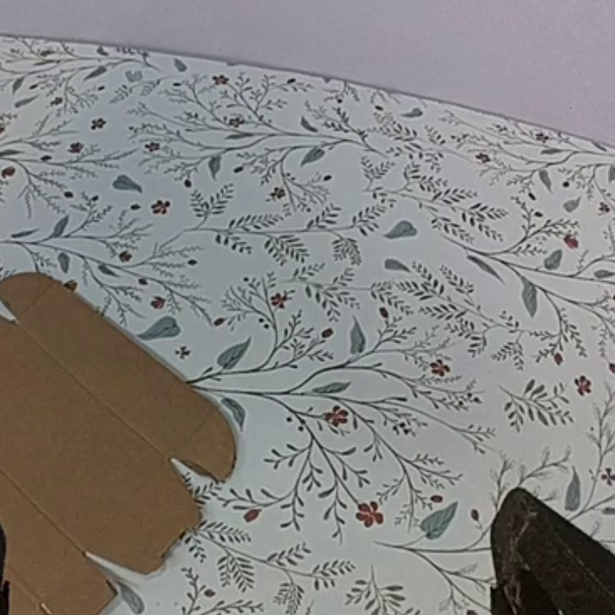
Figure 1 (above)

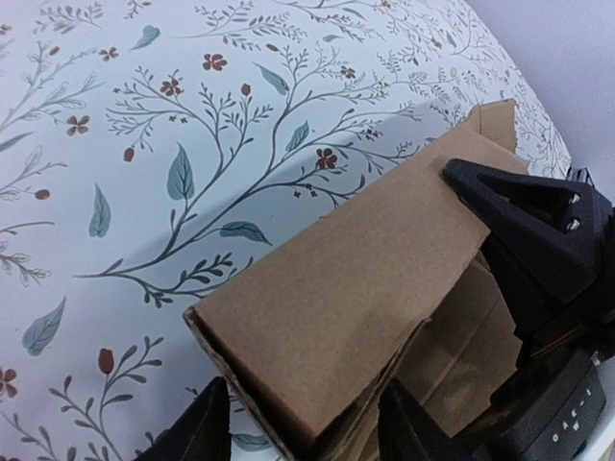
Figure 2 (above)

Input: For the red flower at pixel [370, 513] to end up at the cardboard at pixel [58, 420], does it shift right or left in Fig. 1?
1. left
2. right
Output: 1. left
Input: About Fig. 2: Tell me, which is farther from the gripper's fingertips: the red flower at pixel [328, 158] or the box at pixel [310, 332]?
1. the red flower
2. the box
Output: 1. the red flower
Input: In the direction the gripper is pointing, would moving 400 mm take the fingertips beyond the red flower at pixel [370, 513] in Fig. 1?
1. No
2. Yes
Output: 2. Yes
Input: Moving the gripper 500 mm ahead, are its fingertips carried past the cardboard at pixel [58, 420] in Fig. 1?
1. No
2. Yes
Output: 2. Yes
